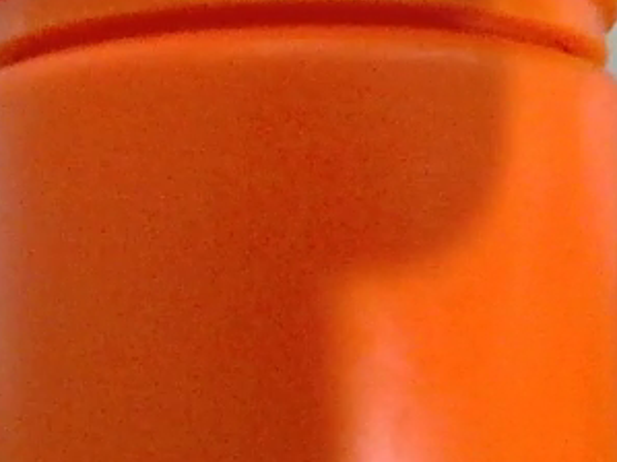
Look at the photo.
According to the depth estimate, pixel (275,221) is 4.9 cm from the camera.
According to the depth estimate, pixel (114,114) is 5.0 cm from the camera.
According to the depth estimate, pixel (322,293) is 4.9 cm from the camera.
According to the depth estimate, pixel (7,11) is 5.7 cm from the camera.
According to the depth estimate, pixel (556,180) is 5.5 cm from the camera.
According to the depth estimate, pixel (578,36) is 5.9 cm from the camera.
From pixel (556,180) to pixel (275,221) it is 2.0 cm.
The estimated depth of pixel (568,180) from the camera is 5.6 cm.
